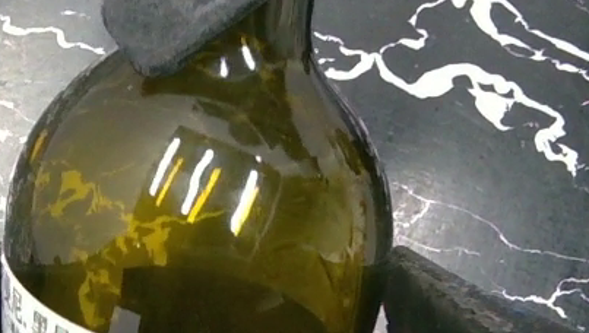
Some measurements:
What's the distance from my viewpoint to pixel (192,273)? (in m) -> Approx. 0.093 m.
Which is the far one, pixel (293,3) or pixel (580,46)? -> Pixel (580,46).
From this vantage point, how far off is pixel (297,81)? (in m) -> Approx. 0.103 m.
